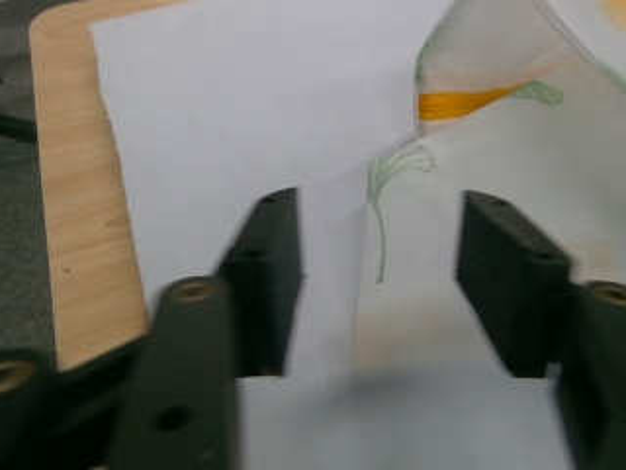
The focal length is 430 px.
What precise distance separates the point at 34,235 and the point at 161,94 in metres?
1.03

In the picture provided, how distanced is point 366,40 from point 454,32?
0.05 metres

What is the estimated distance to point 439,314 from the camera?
6.22 inches

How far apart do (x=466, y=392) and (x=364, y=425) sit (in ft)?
0.12

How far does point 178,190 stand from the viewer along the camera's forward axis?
0.639 ft

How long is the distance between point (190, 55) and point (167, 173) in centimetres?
8.4

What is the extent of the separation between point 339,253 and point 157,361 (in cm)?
11.6

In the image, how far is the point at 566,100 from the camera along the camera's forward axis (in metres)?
0.22

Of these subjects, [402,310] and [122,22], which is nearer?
[402,310]

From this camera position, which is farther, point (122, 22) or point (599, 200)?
point (122, 22)

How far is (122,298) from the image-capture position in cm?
18.1

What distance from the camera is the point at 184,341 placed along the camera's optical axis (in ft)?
0.22

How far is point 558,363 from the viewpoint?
0.08 meters

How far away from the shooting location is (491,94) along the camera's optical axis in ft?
0.73

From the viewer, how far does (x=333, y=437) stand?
13.7 cm

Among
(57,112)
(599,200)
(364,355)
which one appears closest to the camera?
(364,355)

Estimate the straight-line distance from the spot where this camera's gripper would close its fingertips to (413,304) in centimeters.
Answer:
5.9

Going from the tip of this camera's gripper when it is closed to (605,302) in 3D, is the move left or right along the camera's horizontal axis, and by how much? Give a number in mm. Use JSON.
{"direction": "right", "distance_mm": 30}

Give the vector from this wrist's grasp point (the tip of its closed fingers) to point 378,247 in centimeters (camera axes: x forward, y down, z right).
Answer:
(6.4, 0.3, 0.7)

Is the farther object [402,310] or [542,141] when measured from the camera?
[542,141]

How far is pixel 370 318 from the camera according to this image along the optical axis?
158 mm

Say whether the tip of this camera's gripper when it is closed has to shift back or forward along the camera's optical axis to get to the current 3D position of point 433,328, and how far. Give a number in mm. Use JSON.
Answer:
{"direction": "forward", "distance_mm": 45}

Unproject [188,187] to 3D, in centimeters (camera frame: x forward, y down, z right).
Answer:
(19.6, -2.1, -5.5)

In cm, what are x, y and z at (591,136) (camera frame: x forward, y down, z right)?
(20.3, -5.0, 14.2)

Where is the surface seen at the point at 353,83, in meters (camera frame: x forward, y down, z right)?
(0.228, -0.082, 0.022)

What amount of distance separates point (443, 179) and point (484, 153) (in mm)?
28

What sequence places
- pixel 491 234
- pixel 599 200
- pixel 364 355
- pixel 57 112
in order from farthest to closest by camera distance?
pixel 57 112, pixel 599 200, pixel 364 355, pixel 491 234
